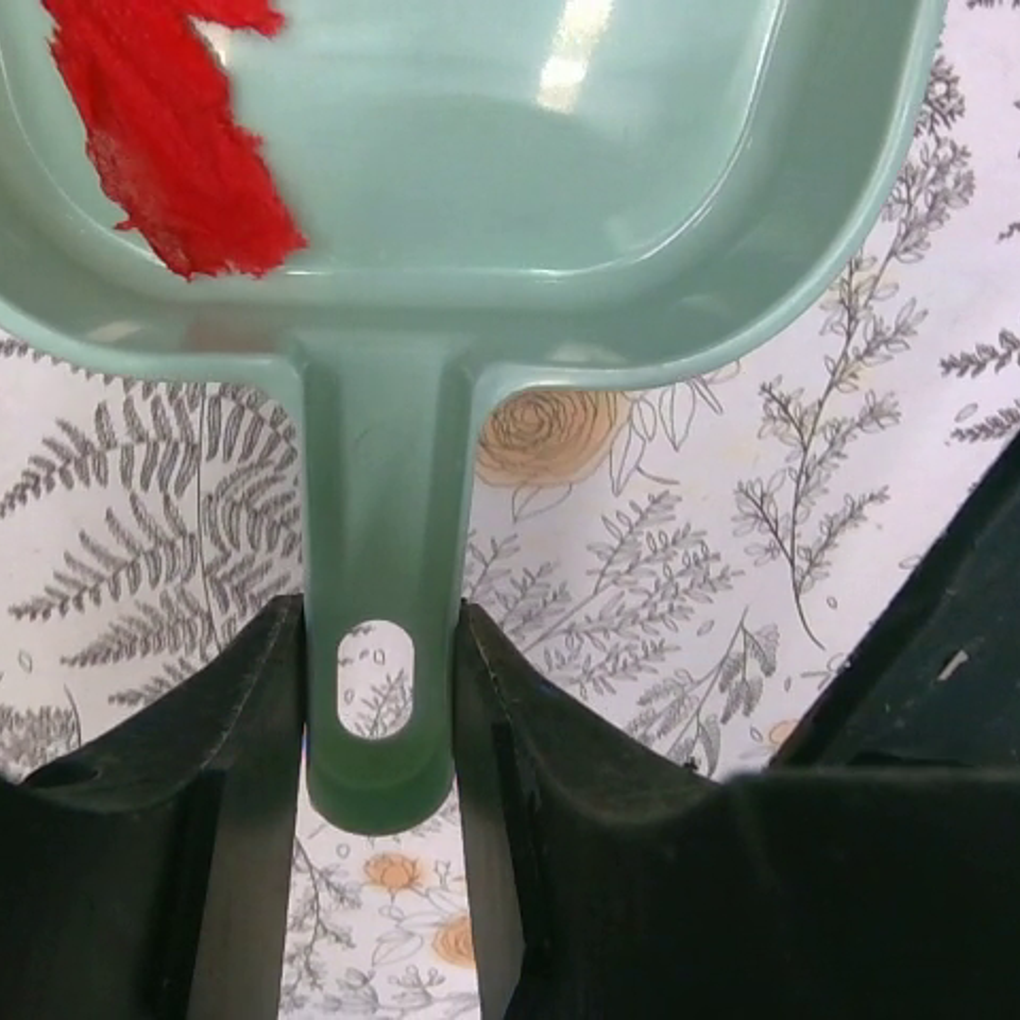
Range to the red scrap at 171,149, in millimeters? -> Depth: 127 mm.
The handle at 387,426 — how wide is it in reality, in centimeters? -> Looks like 2.4 cm.
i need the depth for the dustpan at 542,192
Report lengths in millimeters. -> Roughly 138 mm from the viewpoint.
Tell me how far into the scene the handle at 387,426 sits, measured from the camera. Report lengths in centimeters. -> The camera is 12.2 cm from the handle at 387,426.
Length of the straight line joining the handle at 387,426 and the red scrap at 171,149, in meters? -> It's about 0.055 m.
